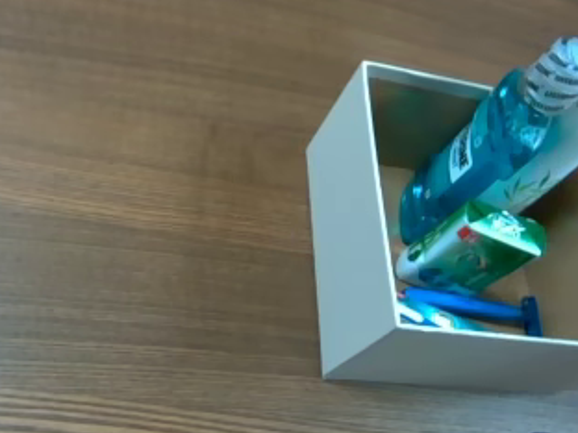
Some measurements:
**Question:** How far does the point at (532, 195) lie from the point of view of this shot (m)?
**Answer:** 0.413 meters

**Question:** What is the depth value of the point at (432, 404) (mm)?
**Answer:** 410 millimeters

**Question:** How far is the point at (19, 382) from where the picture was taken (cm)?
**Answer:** 32.6 centimeters

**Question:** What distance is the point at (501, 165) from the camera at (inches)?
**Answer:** 15.1 inches

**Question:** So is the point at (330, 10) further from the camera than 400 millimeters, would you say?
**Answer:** yep

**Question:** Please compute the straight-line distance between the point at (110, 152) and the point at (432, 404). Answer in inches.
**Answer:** 11.2 inches

